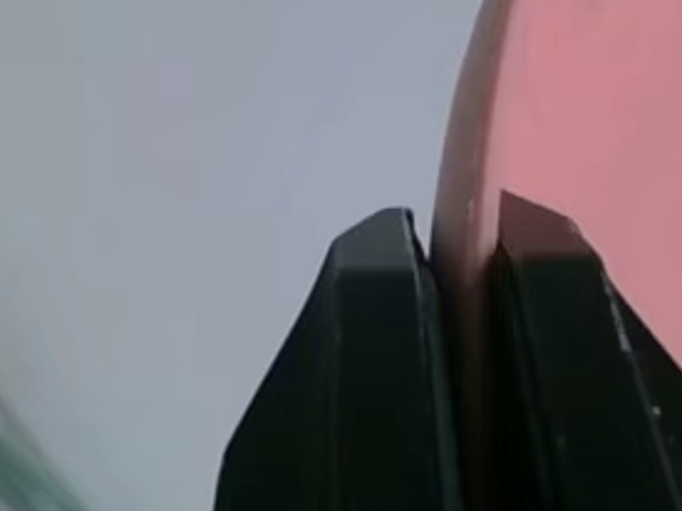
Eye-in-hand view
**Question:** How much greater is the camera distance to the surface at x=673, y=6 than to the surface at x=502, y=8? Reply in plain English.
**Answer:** Around 5.0cm deeper.

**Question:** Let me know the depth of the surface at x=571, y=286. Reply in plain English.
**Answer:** About 7.5cm from the camera.

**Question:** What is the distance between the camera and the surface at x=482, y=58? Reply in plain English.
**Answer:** Roughly 9.1cm.

